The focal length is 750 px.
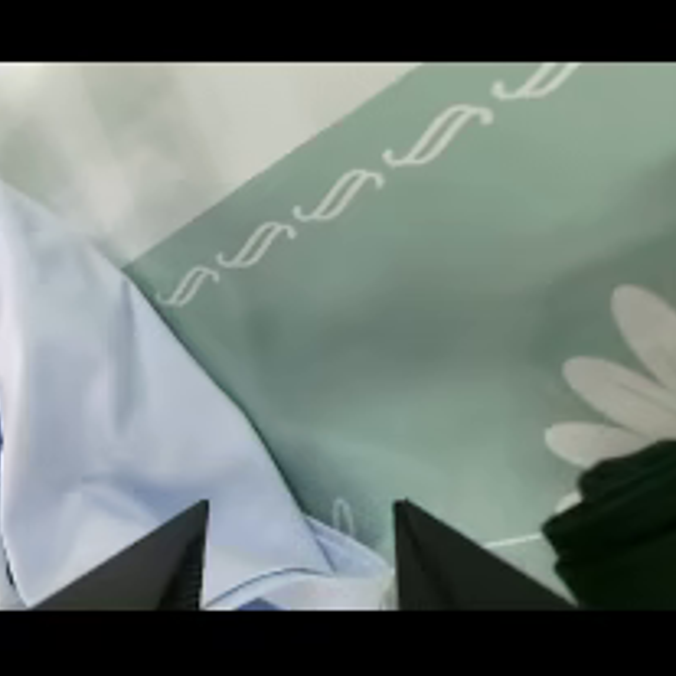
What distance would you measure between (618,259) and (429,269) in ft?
0.172

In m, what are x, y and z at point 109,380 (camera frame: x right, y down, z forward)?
(-0.082, 0.015, 0.264)

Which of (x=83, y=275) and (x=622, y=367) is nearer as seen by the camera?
(x=622, y=367)

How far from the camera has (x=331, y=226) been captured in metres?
0.234

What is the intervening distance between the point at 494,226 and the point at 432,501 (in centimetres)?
9.0

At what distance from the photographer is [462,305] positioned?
0.220 metres

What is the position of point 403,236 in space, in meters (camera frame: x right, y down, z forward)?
(0.019, -0.030, 0.223)

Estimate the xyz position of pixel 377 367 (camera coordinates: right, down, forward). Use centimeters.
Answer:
(1.2, 0.9, 24.0)

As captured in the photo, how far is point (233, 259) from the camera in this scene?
0.258m

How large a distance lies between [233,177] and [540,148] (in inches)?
3.96

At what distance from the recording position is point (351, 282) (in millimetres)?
237

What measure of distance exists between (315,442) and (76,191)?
0.444 ft

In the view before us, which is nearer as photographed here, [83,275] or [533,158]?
[533,158]

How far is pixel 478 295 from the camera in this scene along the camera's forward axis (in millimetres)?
217

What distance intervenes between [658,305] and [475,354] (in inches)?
2.03

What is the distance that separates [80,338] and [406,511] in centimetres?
14.0

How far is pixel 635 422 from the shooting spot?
0.200 meters

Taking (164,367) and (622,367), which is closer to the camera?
(622,367)

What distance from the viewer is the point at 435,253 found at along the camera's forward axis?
220 mm

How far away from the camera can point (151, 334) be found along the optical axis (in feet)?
0.903

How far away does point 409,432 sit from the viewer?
0.240 m
